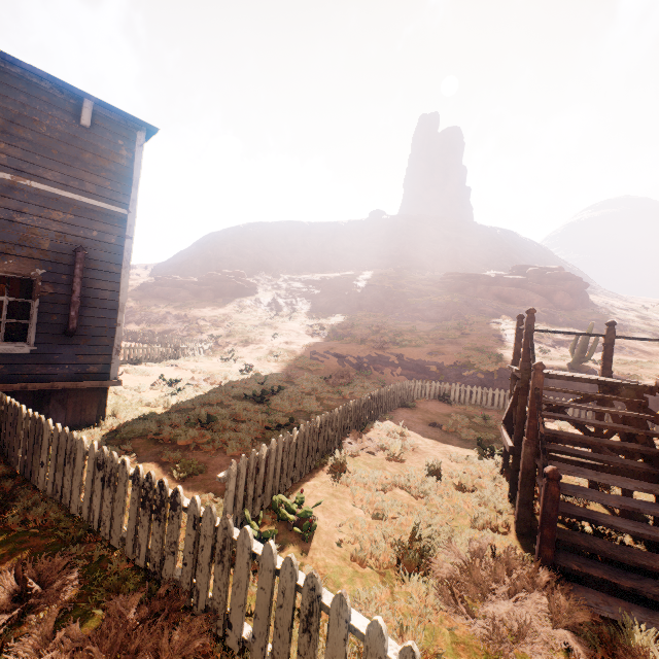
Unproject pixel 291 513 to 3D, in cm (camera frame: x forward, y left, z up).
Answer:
(482, 55, -269)

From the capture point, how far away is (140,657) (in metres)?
2.47

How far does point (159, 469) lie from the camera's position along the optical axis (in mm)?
6051

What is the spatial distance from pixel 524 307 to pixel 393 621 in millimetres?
42206

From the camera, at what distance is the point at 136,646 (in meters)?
2.55

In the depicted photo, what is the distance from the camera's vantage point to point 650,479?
458 centimetres

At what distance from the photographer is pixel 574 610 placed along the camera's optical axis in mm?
2955

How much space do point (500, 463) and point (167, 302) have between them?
141 ft

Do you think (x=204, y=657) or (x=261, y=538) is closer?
(x=204, y=657)

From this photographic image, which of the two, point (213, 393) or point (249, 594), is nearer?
point (249, 594)

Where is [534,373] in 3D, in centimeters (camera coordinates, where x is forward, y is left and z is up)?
(505, -315, -67)

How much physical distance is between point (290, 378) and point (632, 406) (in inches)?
547

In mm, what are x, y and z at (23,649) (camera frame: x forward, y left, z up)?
(2436, 2264, -2363)

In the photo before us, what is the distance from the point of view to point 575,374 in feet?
21.6

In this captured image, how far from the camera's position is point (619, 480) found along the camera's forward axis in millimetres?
4363

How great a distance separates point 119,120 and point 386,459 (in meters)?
9.79

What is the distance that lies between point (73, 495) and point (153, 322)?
1396 inches

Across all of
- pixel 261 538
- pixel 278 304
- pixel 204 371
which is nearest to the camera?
pixel 261 538

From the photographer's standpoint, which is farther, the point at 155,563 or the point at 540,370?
the point at 540,370

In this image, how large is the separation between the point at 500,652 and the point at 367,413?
6975 millimetres

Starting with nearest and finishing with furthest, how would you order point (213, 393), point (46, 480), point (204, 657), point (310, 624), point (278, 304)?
point (310, 624) < point (204, 657) < point (46, 480) < point (213, 393) < point (278, 304)

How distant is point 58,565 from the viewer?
329cm

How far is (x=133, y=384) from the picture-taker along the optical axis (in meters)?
13.5
